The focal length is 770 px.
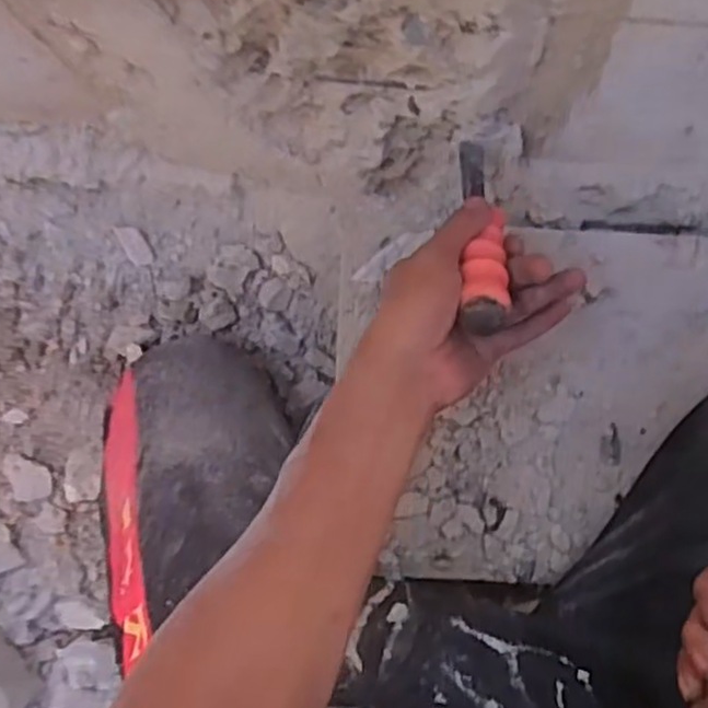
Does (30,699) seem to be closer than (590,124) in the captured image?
No

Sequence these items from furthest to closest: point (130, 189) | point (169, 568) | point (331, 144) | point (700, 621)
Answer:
point (130, 189), point (331, 144), point (169, 568), point (700, 621)

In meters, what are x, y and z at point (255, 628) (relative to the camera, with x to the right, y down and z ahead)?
(-0.044, 0.129, 0.361)

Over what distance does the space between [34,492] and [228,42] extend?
1.551 feet

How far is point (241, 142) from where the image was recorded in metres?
0.60

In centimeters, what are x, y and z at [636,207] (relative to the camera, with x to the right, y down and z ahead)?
(24.5, -12.6, 65.3)

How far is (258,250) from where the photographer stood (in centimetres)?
70.8

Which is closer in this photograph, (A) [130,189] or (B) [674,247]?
(B) [674,247]

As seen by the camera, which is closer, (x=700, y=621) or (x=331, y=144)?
(x=700, y=621)

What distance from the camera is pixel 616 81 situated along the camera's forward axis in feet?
1.68

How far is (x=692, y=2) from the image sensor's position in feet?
1.38

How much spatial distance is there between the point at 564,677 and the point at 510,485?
0.19 meters

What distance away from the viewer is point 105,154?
26.76 inches

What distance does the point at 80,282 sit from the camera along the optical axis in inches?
28.83

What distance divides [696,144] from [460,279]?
269 millimetres

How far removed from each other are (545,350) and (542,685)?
0.27 m

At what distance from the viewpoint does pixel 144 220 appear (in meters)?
0.71

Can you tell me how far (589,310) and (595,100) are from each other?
17.5cm

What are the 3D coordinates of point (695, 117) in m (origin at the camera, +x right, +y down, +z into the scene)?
(0.249, -0.170, 0.547)

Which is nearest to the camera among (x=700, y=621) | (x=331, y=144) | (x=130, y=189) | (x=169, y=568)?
(x=700, y=621)

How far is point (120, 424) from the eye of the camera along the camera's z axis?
62.7 cm

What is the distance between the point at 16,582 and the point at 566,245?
1.936 feet

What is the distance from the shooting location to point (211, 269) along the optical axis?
0.71m
